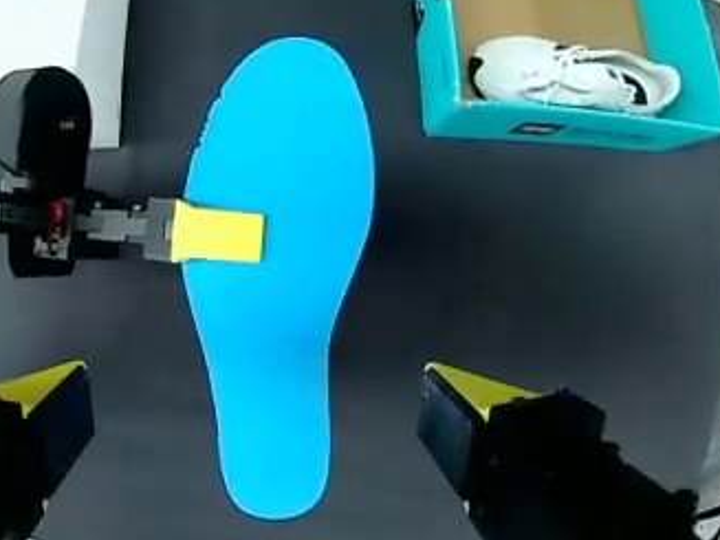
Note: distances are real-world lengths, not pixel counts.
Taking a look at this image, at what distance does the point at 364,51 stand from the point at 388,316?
0.333 meters

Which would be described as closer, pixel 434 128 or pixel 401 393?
pixel 434 128

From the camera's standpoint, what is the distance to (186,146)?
534mm

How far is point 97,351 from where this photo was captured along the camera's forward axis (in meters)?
0.547

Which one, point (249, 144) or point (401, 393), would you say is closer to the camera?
point (249, 144)

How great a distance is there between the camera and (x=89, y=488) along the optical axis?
0.563 metres

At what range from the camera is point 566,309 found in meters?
0.595

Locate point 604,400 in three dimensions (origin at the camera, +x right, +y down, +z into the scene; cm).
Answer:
(37.6, 20.3, 61.3)

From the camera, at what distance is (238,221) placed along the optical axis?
199 mm

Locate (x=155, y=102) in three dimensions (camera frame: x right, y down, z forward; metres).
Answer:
(-0.260, -0.214, 0.525)

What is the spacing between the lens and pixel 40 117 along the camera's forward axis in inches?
7.12

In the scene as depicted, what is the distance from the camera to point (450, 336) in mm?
582

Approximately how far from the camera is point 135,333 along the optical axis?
549 millimetres

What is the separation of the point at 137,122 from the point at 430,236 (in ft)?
1.323

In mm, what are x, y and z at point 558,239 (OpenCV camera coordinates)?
(270, -33, 587)

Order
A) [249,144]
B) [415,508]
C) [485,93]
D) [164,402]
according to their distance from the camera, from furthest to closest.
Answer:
[415,508] → [164,402] → [485,93] → [249,144]

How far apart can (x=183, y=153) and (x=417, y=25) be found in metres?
0.344

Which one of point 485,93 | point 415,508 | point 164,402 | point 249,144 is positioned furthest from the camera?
point 415,508

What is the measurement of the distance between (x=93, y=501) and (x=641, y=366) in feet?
2.802

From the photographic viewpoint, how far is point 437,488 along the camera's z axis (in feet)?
1.966

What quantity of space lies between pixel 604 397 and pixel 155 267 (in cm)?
66.5

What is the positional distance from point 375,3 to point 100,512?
2.779 feet
